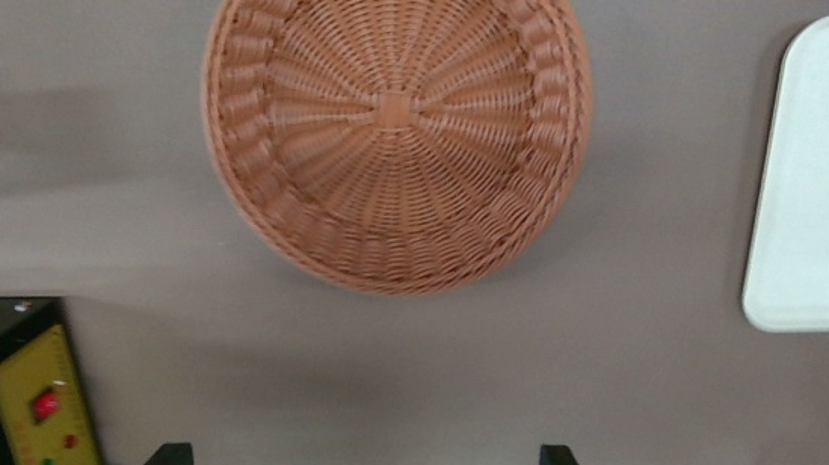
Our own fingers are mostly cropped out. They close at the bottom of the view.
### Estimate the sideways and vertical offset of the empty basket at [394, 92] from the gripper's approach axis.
0.2 cm left / 13.8 cm up.

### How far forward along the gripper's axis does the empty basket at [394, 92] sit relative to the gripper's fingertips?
Approximately 33.5 cm.

